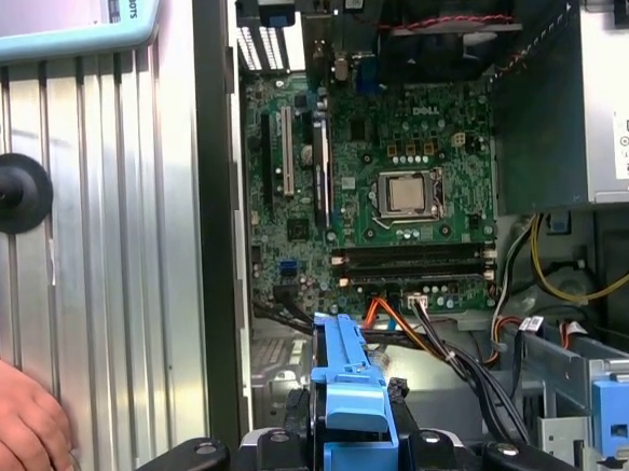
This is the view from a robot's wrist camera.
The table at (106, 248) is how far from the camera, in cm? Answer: The table at (106, 248) lies at roughly 44.6 centimeters from the camera.
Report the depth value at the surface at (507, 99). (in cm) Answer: The surface at (507, 99) sits 40.1 centimeters from the camera.
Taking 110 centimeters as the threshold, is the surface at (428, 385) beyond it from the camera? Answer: no
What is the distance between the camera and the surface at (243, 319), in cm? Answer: The surface at (243, 319) lies at roughly 27.5 centimeters from the camera.
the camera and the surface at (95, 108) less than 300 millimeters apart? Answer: no
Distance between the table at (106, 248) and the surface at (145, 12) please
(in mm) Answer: In the real scene, the table at (106, 248) and the surface at (145, 12) are separated by 236 millimeters, point to point.
